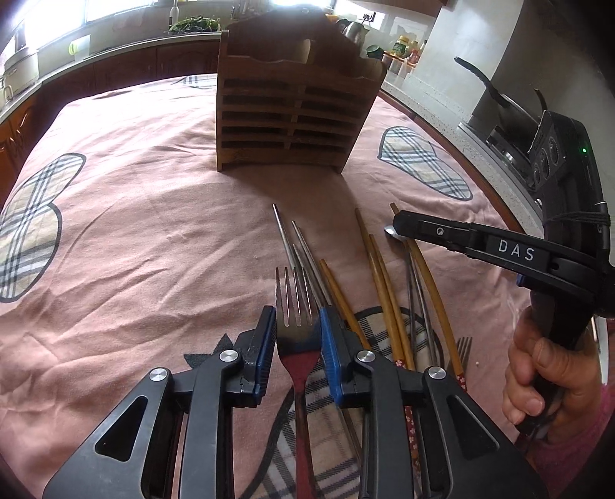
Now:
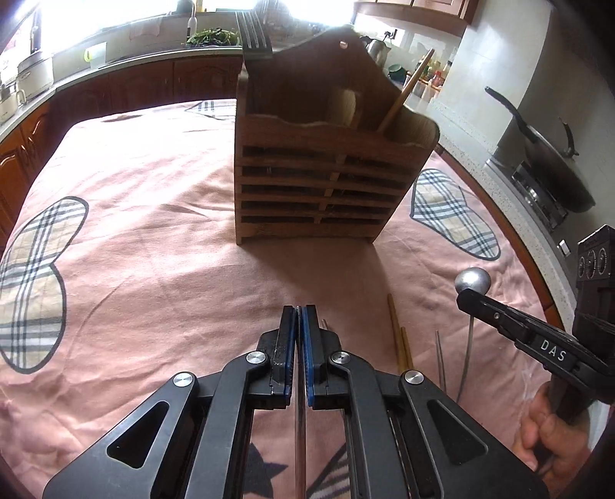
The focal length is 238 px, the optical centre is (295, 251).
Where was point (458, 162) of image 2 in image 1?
[429, 124]
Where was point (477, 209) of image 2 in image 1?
[447, 161]
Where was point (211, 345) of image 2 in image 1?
[191, 243]
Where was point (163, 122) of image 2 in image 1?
[151, 93]
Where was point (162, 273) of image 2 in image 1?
[151, 191]
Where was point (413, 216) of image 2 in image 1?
[381, 158]
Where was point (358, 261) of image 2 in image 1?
[326, 183]
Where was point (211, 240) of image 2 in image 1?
[195, 168]
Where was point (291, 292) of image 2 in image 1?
[265, 202]
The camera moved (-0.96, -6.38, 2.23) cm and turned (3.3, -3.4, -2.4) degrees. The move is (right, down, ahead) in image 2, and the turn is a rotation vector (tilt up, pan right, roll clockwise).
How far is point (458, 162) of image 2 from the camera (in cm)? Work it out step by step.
Same point in image 1: (429, 124)
Lens distortion: too large to triangulate
Depth ≈ 43.0 cm
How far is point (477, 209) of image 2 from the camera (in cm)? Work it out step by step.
Same point in image 1: (447, 161)
Lens distortion: too large to triangulate
Depth ≈ 33.6 cm
